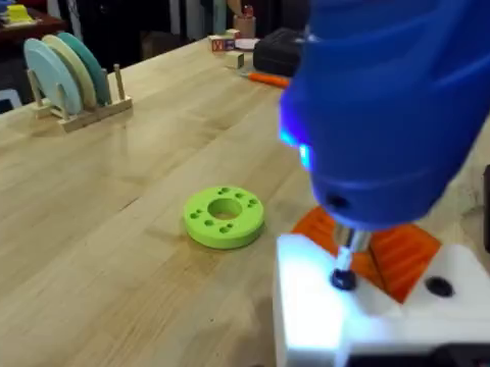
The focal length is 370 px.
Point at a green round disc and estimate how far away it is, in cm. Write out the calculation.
Pixel: (225, 209)
Edges: (184, 218), (262, 218)
Size in the image = 262 - 184 = 78 px
Physical size: about 8.3 cm
Depth = focal length * physical size / size in the image = 370 * 8.3 / 78 = 39.4 cm
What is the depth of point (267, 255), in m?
0.384
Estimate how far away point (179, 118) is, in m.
0.619
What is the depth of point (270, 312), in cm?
33.0
